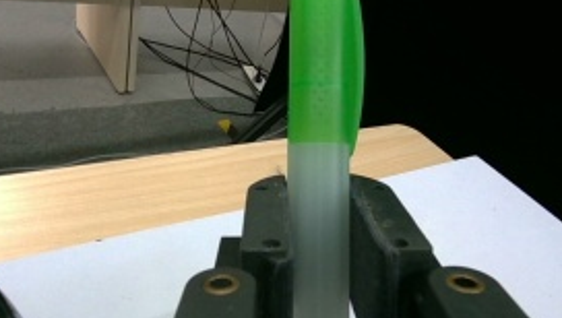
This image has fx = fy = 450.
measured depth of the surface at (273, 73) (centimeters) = 145
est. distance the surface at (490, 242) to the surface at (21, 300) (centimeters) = 34
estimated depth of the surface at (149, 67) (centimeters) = 189
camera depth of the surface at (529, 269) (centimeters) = 36
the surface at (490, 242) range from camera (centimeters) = 37
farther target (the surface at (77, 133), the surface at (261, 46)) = surface at (261, 46)
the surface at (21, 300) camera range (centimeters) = 23
